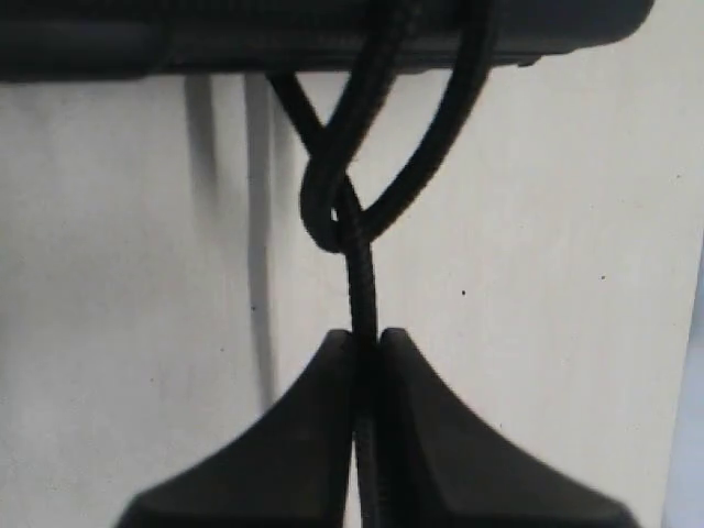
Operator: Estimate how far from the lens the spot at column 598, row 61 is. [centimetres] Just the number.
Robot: 25.1
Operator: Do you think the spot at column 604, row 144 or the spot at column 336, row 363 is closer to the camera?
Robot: spot at column 336, row 363
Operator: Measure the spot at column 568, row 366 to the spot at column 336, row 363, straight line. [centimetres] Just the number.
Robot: 23.2
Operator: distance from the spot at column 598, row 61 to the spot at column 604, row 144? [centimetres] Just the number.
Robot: 4.2
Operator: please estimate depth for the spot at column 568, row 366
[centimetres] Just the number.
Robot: 29.2
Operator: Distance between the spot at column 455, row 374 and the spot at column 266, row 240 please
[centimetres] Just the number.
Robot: 11.4
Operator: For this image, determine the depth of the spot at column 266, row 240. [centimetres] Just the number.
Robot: 15.2
